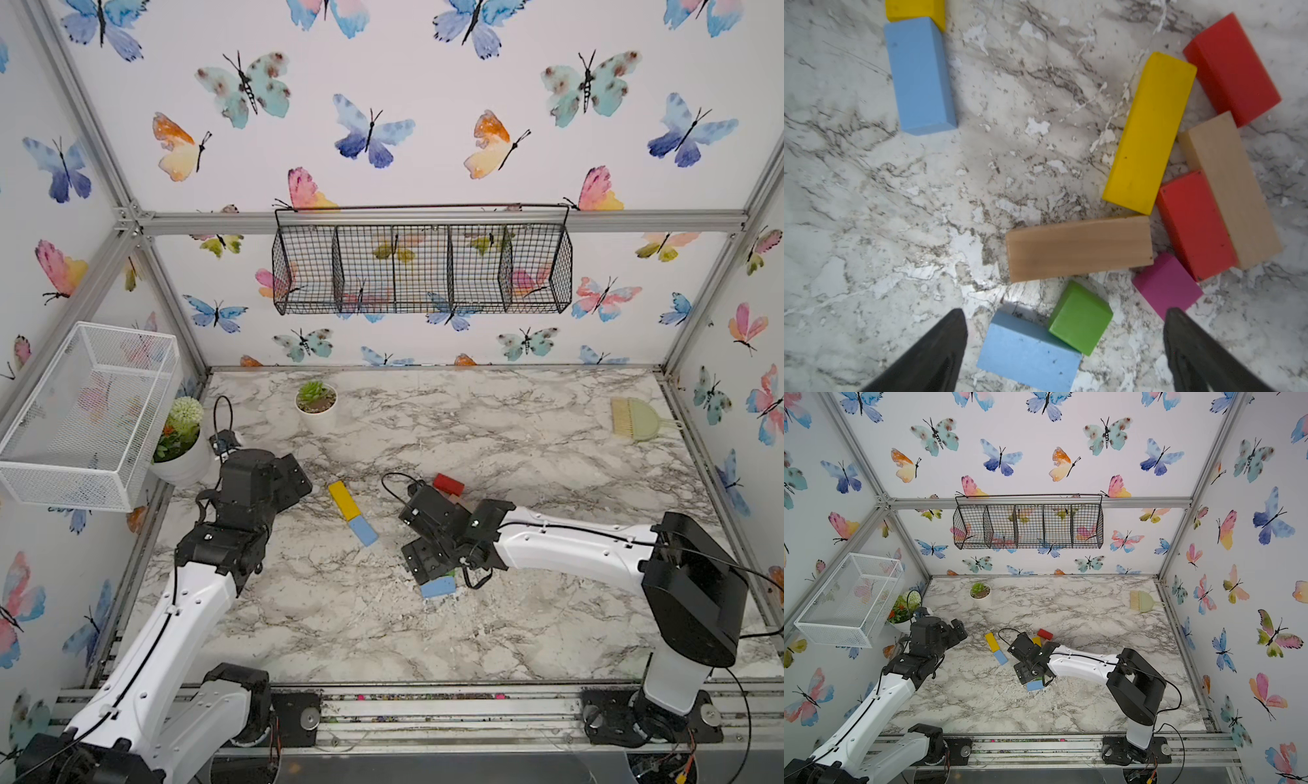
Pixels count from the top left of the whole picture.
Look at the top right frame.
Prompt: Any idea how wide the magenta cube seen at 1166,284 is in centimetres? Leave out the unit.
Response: 3.0

